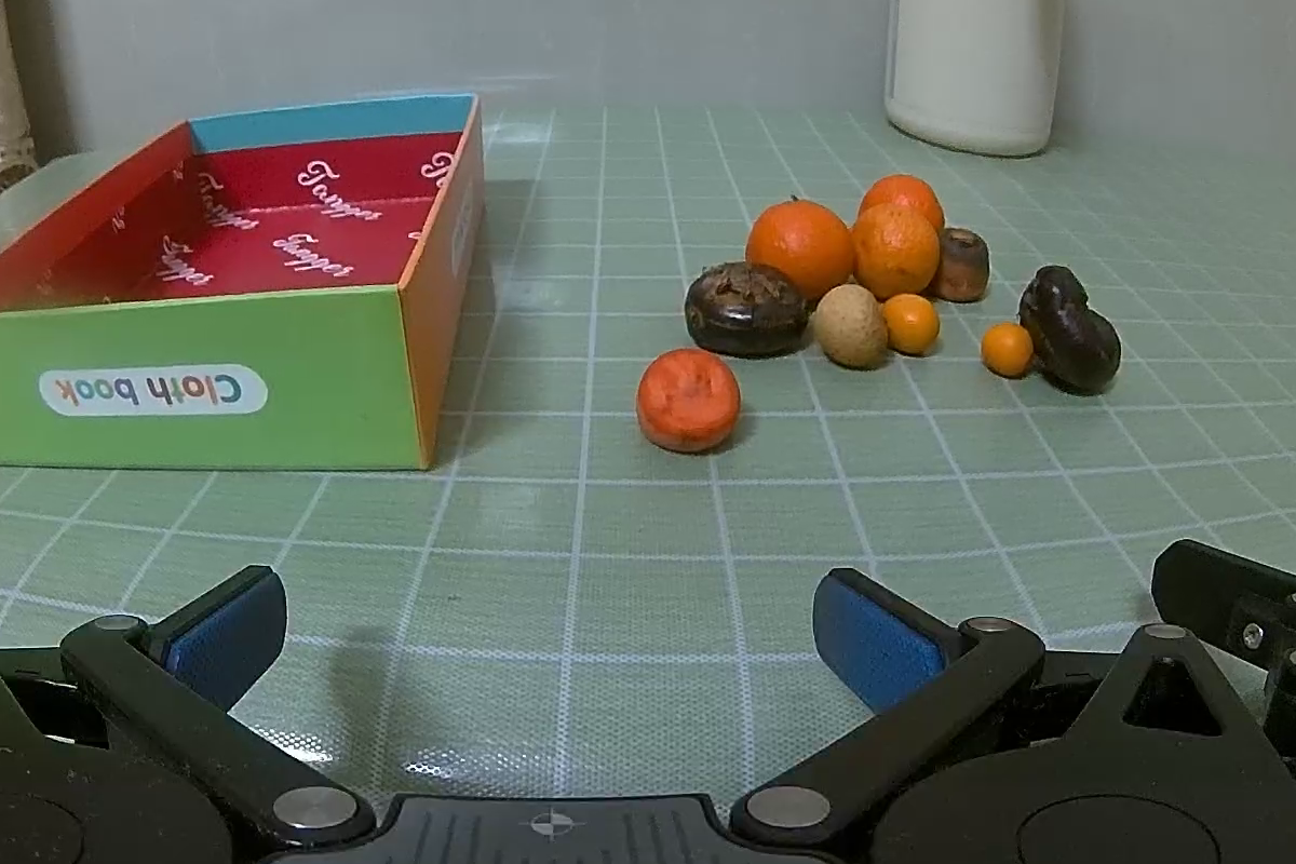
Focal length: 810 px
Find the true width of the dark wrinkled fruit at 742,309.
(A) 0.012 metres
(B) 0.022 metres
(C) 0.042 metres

C

